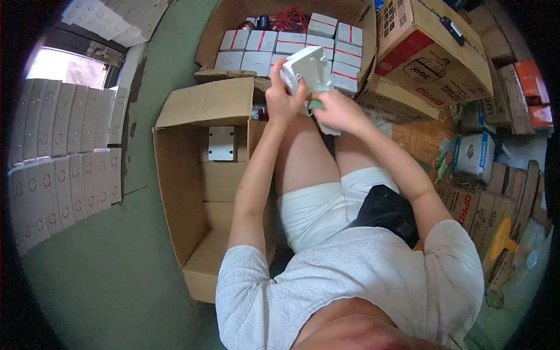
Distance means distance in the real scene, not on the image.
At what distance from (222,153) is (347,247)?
0.57 meters

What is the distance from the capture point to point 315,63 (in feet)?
1.20

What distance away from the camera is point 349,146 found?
0.50 m

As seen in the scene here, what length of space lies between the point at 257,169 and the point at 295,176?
12.9cm

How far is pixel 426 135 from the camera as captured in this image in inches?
37.24

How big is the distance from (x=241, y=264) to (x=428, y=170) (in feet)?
4.45

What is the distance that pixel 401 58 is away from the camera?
16.47 inches

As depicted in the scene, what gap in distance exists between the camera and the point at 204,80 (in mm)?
508

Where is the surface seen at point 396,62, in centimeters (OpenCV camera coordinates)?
(39.2, -40.6, 44.3)

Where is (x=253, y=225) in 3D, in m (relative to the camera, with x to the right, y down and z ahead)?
(-0.065, 0.097, 0.355)

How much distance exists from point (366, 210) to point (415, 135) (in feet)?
3.16

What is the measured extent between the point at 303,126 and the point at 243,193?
9.12 inches

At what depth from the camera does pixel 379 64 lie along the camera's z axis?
483 millimetres

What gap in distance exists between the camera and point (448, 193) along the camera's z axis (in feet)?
3.29

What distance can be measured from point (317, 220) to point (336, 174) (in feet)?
0.51

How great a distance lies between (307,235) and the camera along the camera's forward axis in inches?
16.98

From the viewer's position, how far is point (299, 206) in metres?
0.47

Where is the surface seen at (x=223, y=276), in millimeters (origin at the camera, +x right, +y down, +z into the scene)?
(-97, 154, 242)
